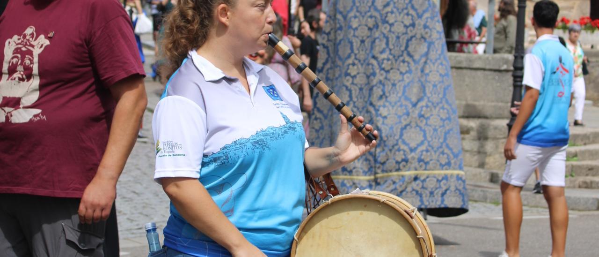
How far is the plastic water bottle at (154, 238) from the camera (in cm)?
525.5
